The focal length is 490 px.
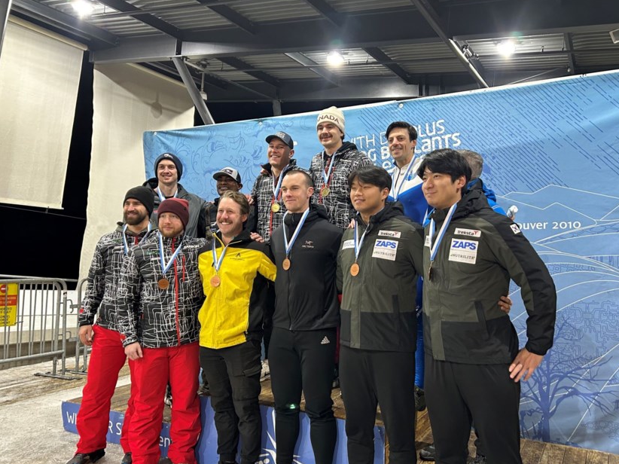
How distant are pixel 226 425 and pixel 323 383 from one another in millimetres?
734

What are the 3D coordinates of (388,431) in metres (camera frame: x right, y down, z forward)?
(0.36, 0.91, 2.24)

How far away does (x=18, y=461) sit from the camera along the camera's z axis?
3.16 meters

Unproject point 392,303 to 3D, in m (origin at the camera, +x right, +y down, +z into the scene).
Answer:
(0.39, 0.33, 2.27)

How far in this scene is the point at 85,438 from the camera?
3065 mm

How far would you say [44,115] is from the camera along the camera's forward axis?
610 cm

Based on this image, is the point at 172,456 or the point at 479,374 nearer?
the point at 479,374

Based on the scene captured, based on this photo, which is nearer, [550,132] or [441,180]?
[441,180]

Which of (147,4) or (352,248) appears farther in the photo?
(147,4)

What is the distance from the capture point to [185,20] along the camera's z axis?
598 centimetres

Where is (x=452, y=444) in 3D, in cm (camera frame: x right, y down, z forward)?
(58, 86, 198)

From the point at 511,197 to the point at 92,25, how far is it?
18.4 feet

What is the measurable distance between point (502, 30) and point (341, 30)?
1.78 metres

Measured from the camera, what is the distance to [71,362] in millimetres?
6427

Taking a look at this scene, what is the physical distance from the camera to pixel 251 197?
336 centimetres

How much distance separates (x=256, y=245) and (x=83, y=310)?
4.32 feet

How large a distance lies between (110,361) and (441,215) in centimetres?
223

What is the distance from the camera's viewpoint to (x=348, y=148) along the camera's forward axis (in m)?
3.14

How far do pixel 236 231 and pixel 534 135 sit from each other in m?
2.15

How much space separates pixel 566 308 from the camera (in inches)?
126

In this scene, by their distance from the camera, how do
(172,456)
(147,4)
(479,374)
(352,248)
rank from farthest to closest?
(147,4), (172,456), (352,248), (479,374)

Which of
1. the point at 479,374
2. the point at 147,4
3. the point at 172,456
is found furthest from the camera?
the point at 147,4

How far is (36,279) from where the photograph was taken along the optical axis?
19.2 ft
